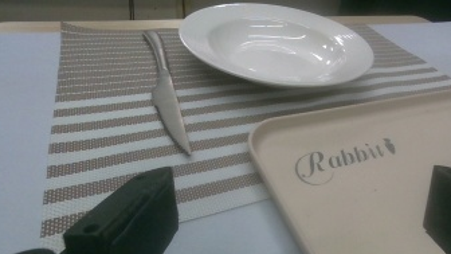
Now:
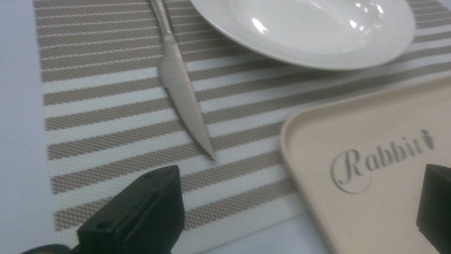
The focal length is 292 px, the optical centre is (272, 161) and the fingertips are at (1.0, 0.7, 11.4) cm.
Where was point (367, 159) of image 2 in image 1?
[330, 159]
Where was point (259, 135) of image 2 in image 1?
[233, 140]
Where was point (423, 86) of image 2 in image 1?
[384, 105]
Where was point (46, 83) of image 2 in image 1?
[58, 103]
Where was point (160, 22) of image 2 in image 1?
[158, 62]
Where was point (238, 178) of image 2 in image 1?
[210, 171]
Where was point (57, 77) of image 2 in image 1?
[68, 98]
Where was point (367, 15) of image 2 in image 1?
[333, 53]
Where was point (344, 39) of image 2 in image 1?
[314, 71]
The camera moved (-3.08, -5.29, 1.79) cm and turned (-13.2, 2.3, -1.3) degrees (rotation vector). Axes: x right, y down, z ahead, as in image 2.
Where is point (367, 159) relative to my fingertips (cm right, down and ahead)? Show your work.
Match in image 1: (330, 159)
Lens distortion: small
With the camera's turn undone = (330, 159) rotated by (13.2, -2.3, 1.3) degrees = (320, 92)
Parallax in y = 92 - 159 = -67 px
Pixels from centre = 92 - 161 = -69 px
Depth = (focal length * move down - pixels from centre * move ahead) / parallax = (292 * (-5.29) - (-69) * 1.79) / (-67) = (-1544.68 - (-123.51)) / (-67) = -1421.17 / (-67) = 21.2 cm
Right of the camera = (x - centre x) * depth / focal length = (367 - 272) * 21.2 / 292 = 6.9 cm
Down from the camera = (y - centre y) * depth / focal length = (159 - 161) * 21.2 / 292 = -0.1 cm
From the fingertips = (right, down, depth) - fingertips = (6.9, -0.1, 21.2) - (1.0, 0.7, 11.4) = (5.9, -0.8, 9.8) cm
Between the fingers? no
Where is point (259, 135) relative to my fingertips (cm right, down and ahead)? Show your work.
Match in image 1: (233, 140)
Lens distortion: small
With the camera's turn undone = (233, 140) rotated by (13.2, -2.3, 1.3) degrees = (220, 69)
Parallax in y = 69 - 135 = -66 px
Pixels from centre = 69 - 161 = -92 px
Depth = (focal length * move down - pixels from centre * move ahead) / parallax = (292 * (-5.29) - (-92) * 1.79) / (-66) = (-1544.68 - (-164.68)) / (-66) = -1380 / (-66) = 20.9 cm
Right of the camera = (x - centre x) * depth / focal length = (259 - 272) * 20.9 / 292 = -0.9 cm
Down from the camera = (y - centre y) * depth / focal length = (135 - 161) * 20.9 / 292 = -1.9 cm
From the fingertips = (right, down, depth) - fingertips = (-0.9, -1.9, 20.9) - (1.0, 0.7, 11.4) = (-1.9, -2.6, 9.5) cm
Between the fingers? no
